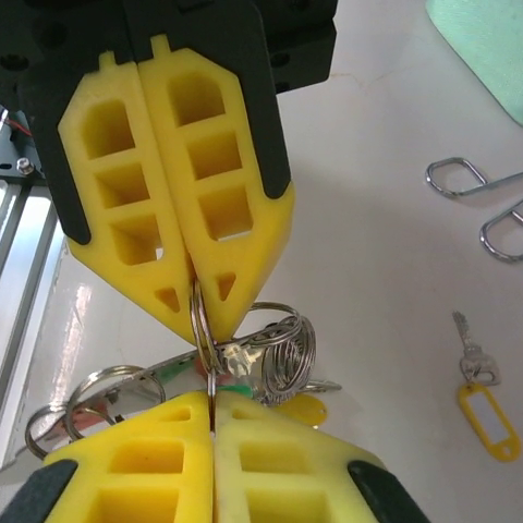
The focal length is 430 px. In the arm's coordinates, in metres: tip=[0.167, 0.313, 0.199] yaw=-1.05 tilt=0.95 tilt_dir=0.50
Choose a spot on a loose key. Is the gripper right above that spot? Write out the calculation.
Loose key: at (484, 398)
Where the gripper would land: (199, 460)
Offset right in the picture ~ 0.185 m
Offset up in the picture ~ 0.038 m
Picture right, in the arm's axes = (cos(yaw), sin(yaw)) = (cos(-1.05), sin(-1.05)) = (0.498, -0.867)
Picture up, in the arm's axes = (-sin(yaw), cos(yaw)) = (0.867, 0.498)
Move = offset right * picture right + offset up * picture up = 0.185 * (0.498, -0.867) + 0.038 * (0.867, 0.498) = (0.125, -0.141) m
New position = tip + move = (0.167, 0.313) + (0.125, -0.141) = (0.292, 0.172) m
Distance to move = sqrt(0.125**2 + (-0.141)**2) = 0.188 m
Lined up (within 0.02 m)? 0.188 >= 0.02, so no
